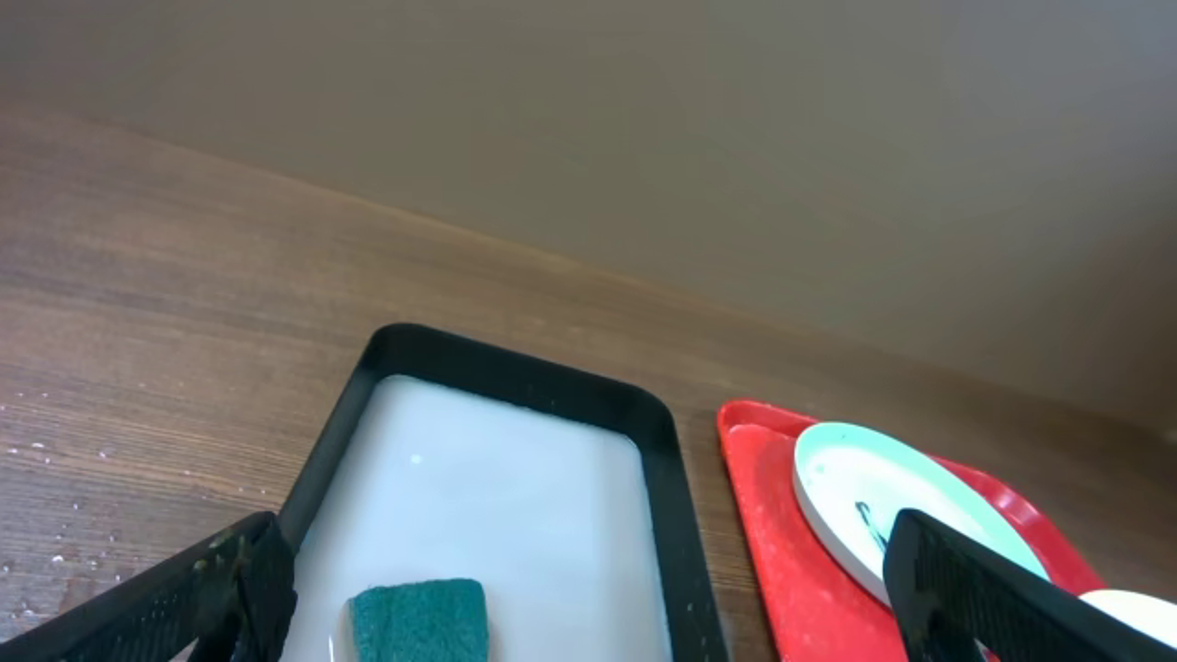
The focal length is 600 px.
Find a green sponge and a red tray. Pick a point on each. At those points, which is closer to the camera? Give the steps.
Green sponge: at (418, 622), depth ≈ 21.2 cm
Red tray: at (819, 605), depth ≈ 33.1 cm
Compare the depths: 21.2 < 33.1
Answer: green sponge
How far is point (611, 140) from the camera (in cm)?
56.2
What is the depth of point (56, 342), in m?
0.307
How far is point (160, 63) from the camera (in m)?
0.494
